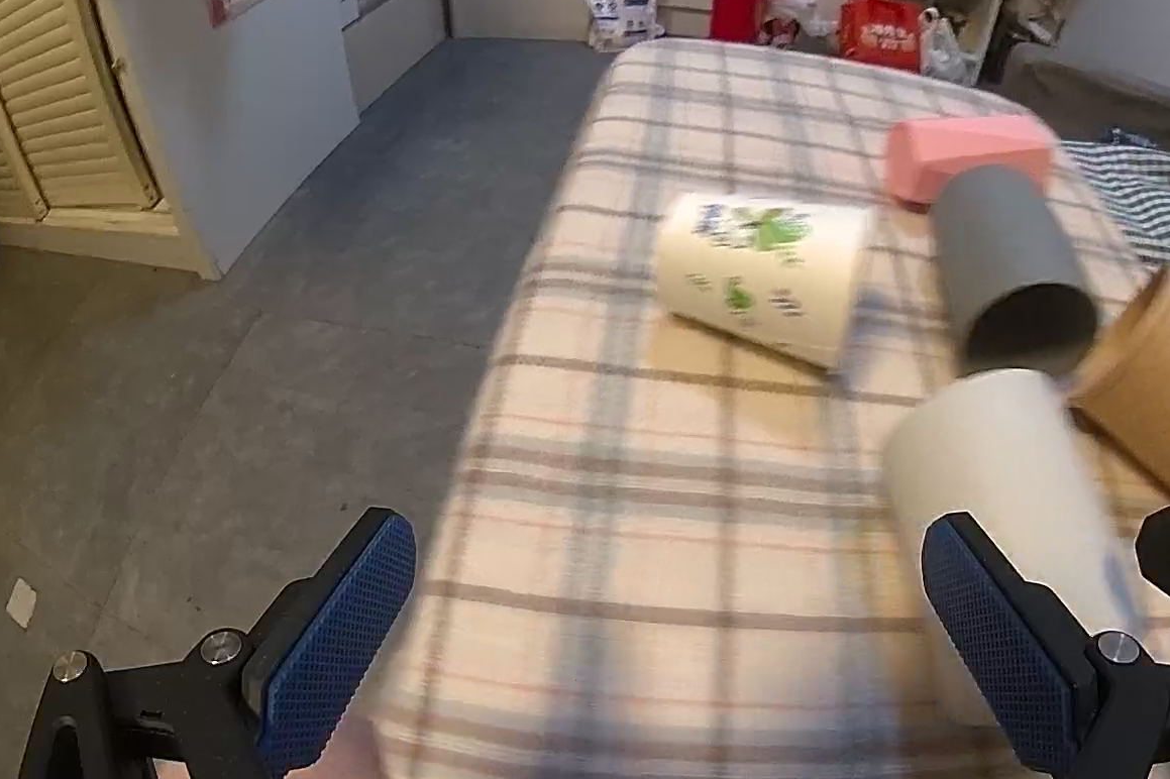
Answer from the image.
Operator: If a robot asked for the leftmost of the plain white cup near (1001, 497) and the printed white cup near (762, 277) picked the plain white cup near (1001, 497), did it make a mistake?
Robot: Yes.
Operator: Under the convention that brightness falls off with distance from the lens in a depth image, which object shows up more brightly, the plain white cup near (1001, 497) or the printed white cup near (762, 277)?
Robot: The plain white cup.
Operator: If pixels are streamed from the bottom row upward, does the plain white cup near (1001, 497) arrive after the printed white cup near (762, 277)?
Robot: No.
Operator: Hauling the grey cup near (1006, 254) over to the printed white cup near (762, 277), which side of the grey cup near (1006, 254) is the trailing side, left or right?
Robot: Right.
Operator: In a camera coordinate system whose z axis points into the scene, would the printed white cup near (762, 277) sit at a higher z than the plain white cup near (1001, 497)?
Robot: Yes.
